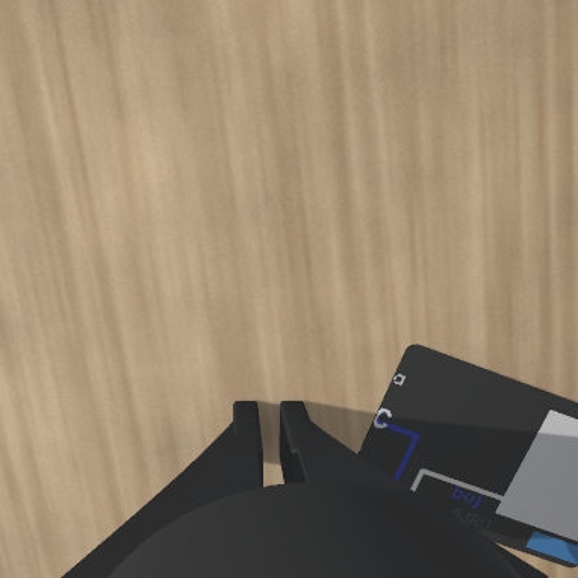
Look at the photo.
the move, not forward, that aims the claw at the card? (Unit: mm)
Right 76 millimetres and down 8 millimetres
